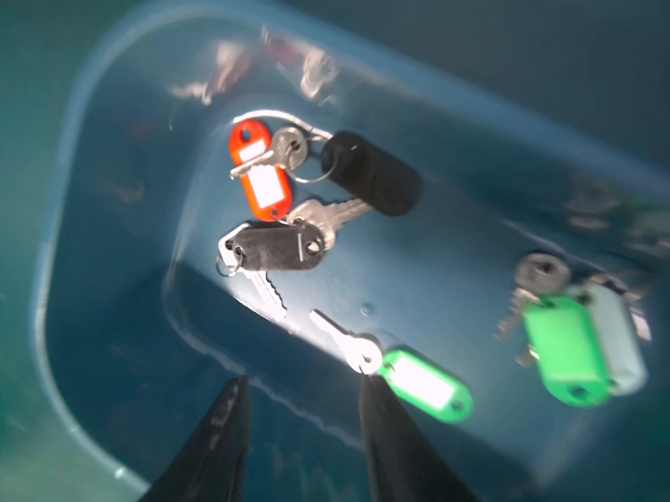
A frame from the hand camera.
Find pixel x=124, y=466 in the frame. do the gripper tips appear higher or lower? Higher.
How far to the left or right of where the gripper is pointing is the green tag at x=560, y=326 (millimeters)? Right by 109mm.
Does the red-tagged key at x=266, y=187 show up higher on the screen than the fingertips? Yep.
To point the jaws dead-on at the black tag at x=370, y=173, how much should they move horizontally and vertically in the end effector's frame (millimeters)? Right by 28mm / up by 56mm.
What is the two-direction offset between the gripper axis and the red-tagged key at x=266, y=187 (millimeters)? Left by 21mm / up by 48mm.
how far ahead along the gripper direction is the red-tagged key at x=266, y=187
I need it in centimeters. 7.4cm.
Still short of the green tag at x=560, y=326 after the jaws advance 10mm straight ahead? Yep.
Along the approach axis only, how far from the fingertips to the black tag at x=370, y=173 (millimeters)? 69mm.
